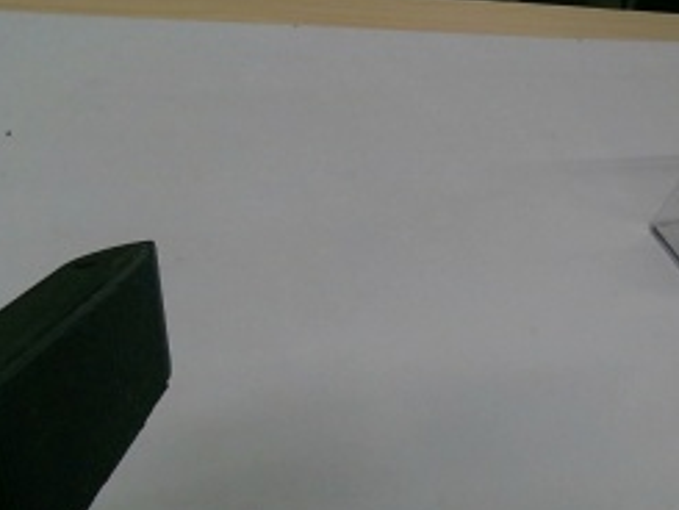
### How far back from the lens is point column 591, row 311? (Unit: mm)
Close to 233 mm.

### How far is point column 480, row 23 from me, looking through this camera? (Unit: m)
I'd estimate 0.445 m.

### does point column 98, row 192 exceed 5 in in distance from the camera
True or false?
True

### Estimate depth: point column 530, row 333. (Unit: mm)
Around 222 mm.

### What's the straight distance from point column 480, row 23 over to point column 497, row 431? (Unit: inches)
Approximately 13.7 in.

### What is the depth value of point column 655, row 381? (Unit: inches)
I'd say 8.4 in.

